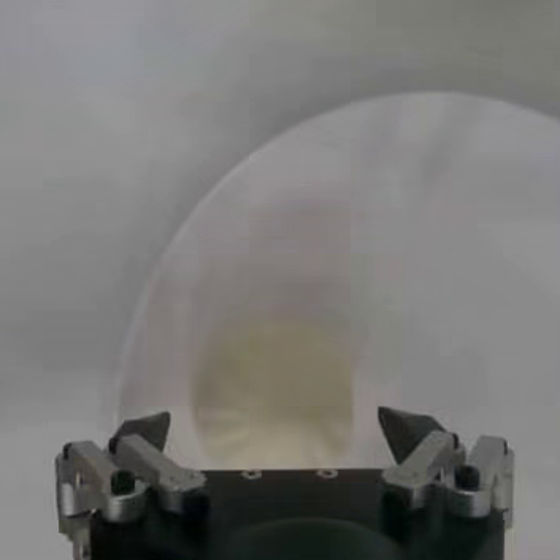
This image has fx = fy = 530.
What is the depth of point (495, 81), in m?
0.277
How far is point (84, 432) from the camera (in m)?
0.251
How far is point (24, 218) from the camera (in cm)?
24.3
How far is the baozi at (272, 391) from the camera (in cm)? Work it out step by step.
Actual span ~ 7.9 cm
Edges: (194, 391), (351, 391)
Apparent span = 351 - 194 = 157 px
Distance from the camera = focal length * actual span / apparent span = 530 * 7.9 / 157 = 26.7 cm
